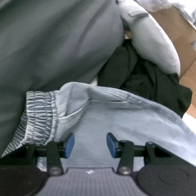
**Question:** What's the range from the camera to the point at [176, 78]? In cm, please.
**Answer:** 21.8 centimetres

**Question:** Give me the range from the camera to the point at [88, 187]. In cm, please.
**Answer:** 4.3 centimetres

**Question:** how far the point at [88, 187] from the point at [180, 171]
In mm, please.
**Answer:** 52 millimetres

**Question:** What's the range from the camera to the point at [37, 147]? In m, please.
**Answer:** 0.083 metres

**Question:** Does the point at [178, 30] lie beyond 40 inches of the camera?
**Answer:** nope

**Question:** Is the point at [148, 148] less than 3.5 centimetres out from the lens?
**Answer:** nope

